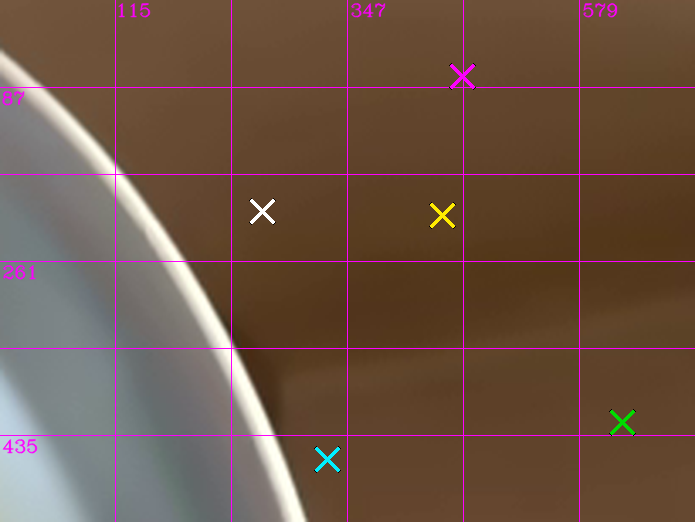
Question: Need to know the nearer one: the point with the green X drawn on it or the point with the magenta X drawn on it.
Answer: The point with the magenta X drawn on it

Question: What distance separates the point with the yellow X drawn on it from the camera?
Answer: 72.5 centimetres

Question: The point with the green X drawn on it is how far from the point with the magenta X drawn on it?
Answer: 30.1 centimetres

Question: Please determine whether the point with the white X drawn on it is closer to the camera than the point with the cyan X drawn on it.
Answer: Yes

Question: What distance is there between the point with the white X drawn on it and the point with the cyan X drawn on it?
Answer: 22.8 centimetres

